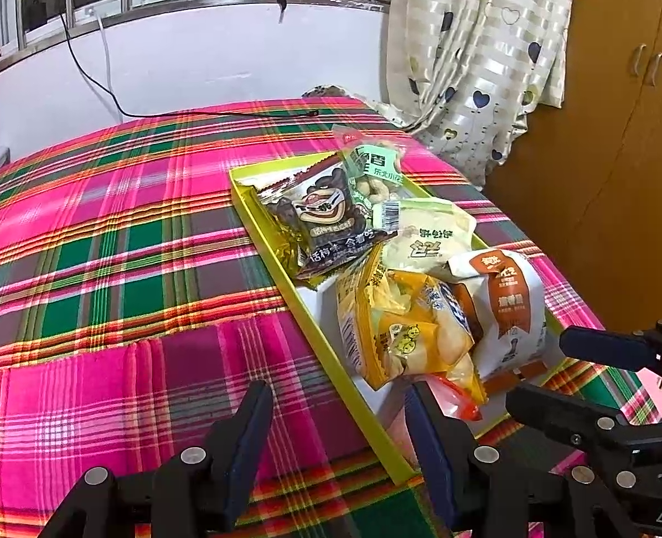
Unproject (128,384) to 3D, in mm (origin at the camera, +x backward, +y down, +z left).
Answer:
(-173, 68, 125)

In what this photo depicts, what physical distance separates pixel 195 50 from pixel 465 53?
0.634 m

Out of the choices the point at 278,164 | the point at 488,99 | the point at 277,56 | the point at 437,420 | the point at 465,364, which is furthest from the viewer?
the point at 488,99

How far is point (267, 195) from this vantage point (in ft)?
0.818

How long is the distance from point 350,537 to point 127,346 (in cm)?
17.7

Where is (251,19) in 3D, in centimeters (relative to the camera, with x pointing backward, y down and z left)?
(-60.3, -57.0, 17.8)

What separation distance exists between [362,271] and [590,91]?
3.118ft

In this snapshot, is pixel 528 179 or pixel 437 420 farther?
pixel 528 179

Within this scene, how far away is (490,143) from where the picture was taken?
88.2cm

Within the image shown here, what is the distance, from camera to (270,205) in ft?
0.796

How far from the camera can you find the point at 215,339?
0.205 metres

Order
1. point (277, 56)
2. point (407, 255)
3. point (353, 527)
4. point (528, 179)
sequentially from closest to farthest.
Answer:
1. point (353, 527)
2. point (407, 255)
3. point (277, 56)
4. point (528, 179)

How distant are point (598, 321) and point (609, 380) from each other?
0.070 meters

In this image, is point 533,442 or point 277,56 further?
point 277,56

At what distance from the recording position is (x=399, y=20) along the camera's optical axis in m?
0.624

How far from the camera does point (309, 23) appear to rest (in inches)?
25.54

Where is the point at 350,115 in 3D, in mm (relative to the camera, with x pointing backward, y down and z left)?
(-540, -262, -32)

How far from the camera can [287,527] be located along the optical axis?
13.0 cm

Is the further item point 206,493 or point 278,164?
point 278,164

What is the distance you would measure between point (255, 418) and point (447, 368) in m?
0.098

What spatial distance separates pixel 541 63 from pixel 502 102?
0.603 feet

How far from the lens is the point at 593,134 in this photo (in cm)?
66.0

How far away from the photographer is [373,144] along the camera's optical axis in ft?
0.972
